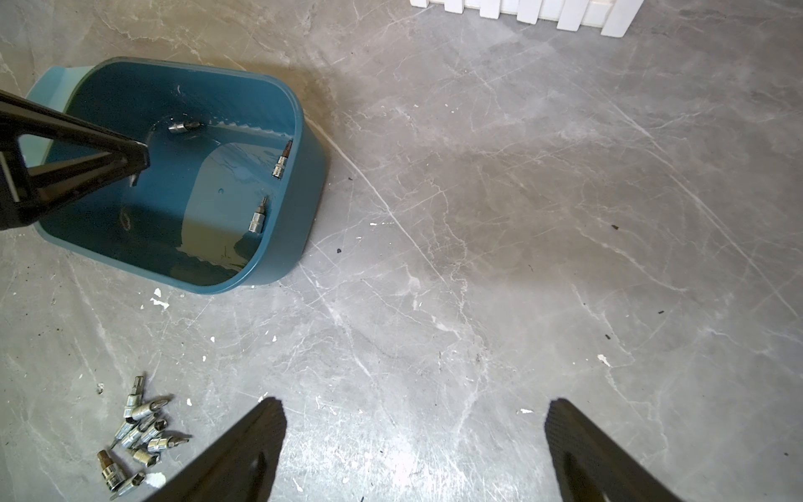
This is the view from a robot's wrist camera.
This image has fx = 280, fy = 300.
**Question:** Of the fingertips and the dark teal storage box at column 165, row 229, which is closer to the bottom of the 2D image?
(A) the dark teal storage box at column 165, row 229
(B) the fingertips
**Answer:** B

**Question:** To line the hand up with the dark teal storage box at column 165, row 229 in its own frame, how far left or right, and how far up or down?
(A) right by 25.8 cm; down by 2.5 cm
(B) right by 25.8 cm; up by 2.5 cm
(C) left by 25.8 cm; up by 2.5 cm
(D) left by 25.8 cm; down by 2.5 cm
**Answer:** D

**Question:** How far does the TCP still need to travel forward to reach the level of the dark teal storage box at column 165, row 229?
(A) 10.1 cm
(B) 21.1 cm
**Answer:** B

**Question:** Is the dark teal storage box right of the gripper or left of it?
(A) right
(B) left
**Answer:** B

